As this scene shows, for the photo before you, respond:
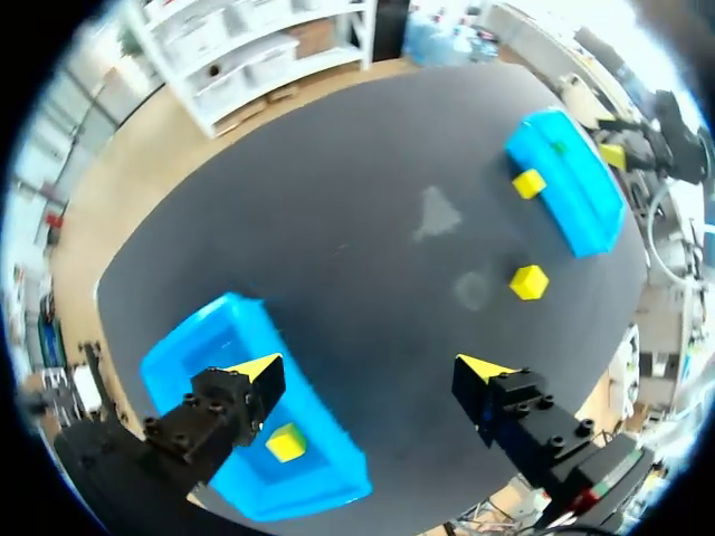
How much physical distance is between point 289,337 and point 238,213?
16.1 centimetres

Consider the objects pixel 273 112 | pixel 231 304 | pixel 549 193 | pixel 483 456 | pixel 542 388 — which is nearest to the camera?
pixel 542 388

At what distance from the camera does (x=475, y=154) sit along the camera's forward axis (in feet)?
0.930

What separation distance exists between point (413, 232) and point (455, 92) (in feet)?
0.980

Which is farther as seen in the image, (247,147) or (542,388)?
(247,147)

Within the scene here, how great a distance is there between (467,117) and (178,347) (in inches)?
19.77

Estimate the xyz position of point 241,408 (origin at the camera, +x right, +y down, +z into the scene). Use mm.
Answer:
(-42, 45, 60)

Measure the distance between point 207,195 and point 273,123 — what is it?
0.141 m

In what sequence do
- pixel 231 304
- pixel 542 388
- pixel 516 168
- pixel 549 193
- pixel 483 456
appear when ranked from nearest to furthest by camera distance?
1. pixel 542 388
2. pixel 231 304
3. pixel 483 456
4. pixel 549 193
5. pixel 516 168

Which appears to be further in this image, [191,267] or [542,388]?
[191,267]

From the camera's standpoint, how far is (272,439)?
7.34 inches

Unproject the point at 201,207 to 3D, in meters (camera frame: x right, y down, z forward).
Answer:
(-0.224, -0.088, 0.250)

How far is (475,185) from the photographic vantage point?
0.900ft

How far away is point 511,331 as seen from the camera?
0.249 metres

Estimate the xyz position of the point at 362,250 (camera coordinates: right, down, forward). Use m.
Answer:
(-0.006, -0.024, 0.252)

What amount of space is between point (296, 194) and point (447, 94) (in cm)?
31.2

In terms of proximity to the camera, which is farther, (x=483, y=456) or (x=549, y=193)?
(x=549, y=193)

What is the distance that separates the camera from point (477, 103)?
30.5cm

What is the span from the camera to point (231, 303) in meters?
0.167

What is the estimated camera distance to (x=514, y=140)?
0.259m

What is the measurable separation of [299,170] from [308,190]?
0.033 meters

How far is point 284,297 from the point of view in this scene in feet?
0.787

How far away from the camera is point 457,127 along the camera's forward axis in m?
0.290
